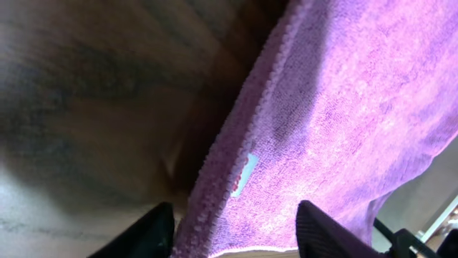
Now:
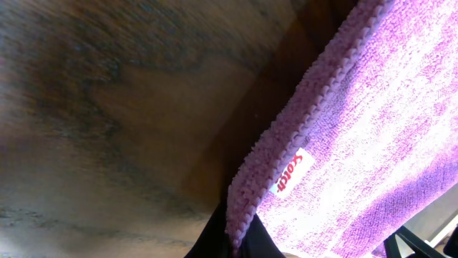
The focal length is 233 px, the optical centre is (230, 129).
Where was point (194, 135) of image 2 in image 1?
[141, 147]
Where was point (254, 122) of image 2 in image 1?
[198, 133]
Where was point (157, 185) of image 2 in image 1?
[114, 191]
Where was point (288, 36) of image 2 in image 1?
[216, 61]
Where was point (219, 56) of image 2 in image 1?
[153, 82]
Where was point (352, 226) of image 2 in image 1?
hidden
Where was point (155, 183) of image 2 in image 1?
[112, 190]
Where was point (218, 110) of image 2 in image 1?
[161, 126]
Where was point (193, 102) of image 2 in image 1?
[136, 121]
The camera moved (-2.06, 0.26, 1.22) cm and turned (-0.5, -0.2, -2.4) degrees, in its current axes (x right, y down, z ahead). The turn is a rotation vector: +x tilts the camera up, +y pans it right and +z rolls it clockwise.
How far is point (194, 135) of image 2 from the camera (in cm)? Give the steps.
Same point in image 1: (141, 147)
Lens distortion: small
With the camera's turn undone = (141, 147) rotated by (0.5, 0.2, 2.4) degrees = (141, 141)
Disparity in x = 141 - 194 = -53 px
Pixels from centre = 141 - 230 = -89 px
Depth = (focal length * move right - pixels from centre * move ahead) / disparity = (233 * (-2.06) - (-89) * 1.22) / (-53) = (-479.98 - (-108.58)) / (-53) = -371.4 / (-53) = 7.0 cm
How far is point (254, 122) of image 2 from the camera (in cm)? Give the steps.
Same point in image 1: (198, 133)
Lens distortion: small
With the camera's turn undone = (198, 133) rotated by (0.5, 0.2, 2.4) degrees = (199, 130)
Disparity in x = 199 - 254 = -55 px
Pixels from centre = 199 - 230 = -31 px
Depth = (focal length * move right - pixels from centre * move ahead) / disparity = (233 * (-2.06) - (-31) * 1.22) / (-55) = (-479.98 - (-37.82)) / (-55) = -442.16 / (-55) = 8.0 cm
